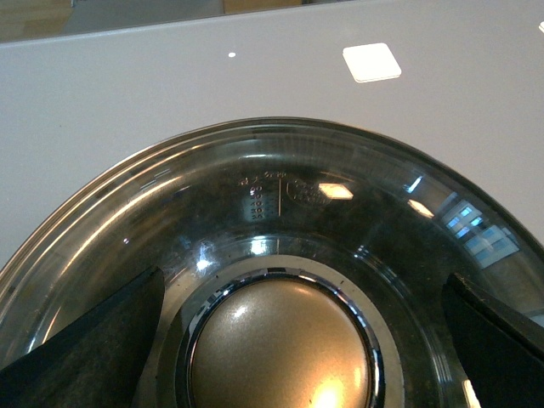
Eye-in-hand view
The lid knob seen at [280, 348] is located 23mm from the end effector's fingertips.
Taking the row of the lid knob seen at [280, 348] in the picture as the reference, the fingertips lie above it.
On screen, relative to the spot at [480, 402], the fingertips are higher.
